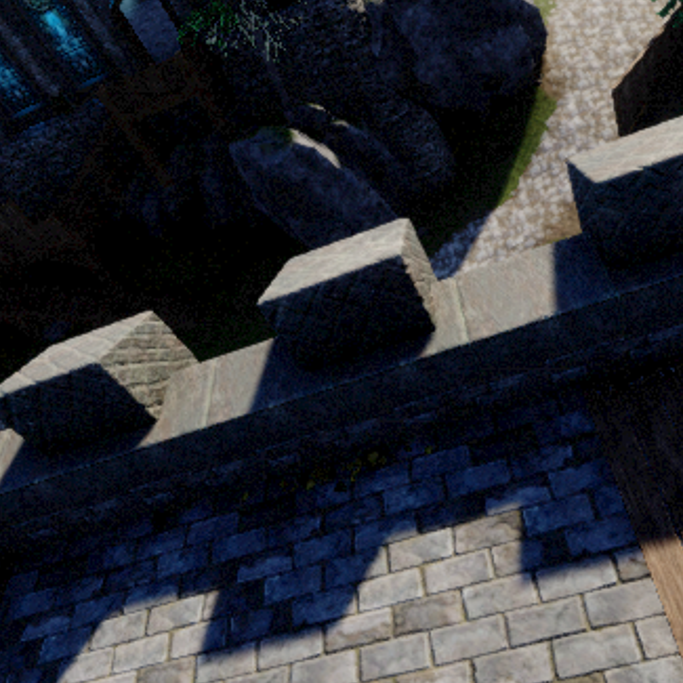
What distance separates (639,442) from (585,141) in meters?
20.2

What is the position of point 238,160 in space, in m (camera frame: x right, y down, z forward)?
(-3.55, -6.44, 23.97)

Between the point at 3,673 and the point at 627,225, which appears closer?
the point at 627,225

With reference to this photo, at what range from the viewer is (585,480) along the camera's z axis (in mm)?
5751

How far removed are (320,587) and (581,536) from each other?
237cm

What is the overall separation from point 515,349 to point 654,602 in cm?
228

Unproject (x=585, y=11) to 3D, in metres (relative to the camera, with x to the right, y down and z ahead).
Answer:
(10.10, -13.60, 26.39)

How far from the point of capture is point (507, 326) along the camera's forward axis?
5.86m

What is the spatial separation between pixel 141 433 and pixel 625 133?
21.3 meters

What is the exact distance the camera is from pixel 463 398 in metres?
6.48

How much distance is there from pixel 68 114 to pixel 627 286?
2582 centimetres

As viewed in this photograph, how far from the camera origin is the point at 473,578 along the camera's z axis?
5642 millimetres

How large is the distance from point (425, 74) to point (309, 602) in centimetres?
2098

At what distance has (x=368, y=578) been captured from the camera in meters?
6.08

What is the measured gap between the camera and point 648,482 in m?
5.47

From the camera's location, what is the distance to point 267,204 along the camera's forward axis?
2528 centimetres

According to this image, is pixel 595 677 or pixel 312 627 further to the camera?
pixel 312 627

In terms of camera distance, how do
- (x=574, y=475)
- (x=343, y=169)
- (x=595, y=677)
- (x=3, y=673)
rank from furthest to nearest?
(x=343, y=169) > (x=3, y=673) > (x=574, y=475) > (x=595, y=677)

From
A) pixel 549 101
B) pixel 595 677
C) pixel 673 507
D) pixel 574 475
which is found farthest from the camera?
pixel 549 101

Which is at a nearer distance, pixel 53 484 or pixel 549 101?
pixel 53 484

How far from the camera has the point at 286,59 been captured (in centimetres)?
2478

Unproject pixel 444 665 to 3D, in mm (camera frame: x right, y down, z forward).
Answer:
(828, 2520, 5318)

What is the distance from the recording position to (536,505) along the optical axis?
580 centimetres
